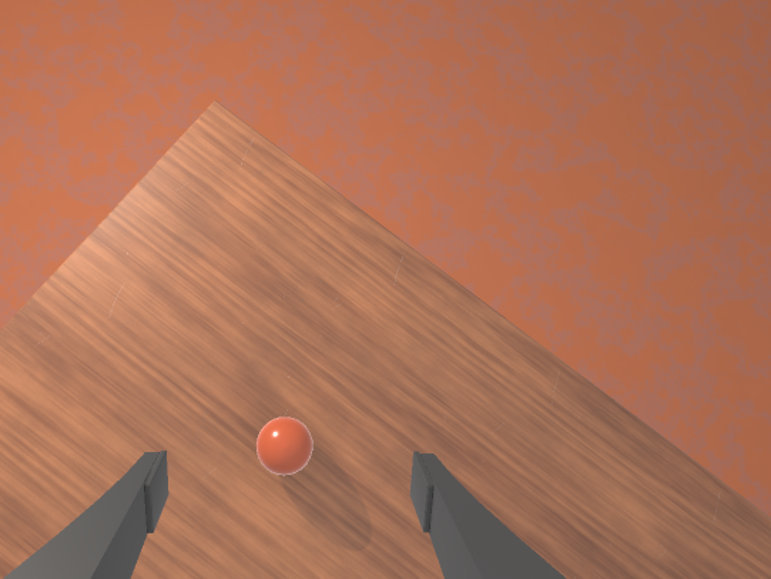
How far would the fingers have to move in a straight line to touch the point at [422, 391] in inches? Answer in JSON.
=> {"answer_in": 13.1}
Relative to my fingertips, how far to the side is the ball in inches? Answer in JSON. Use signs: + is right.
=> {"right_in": -0.3}
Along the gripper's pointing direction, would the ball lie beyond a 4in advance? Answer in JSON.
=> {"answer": true}
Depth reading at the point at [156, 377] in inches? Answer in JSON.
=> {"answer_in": 17.4}
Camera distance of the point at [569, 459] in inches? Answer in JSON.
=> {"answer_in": 18.3}
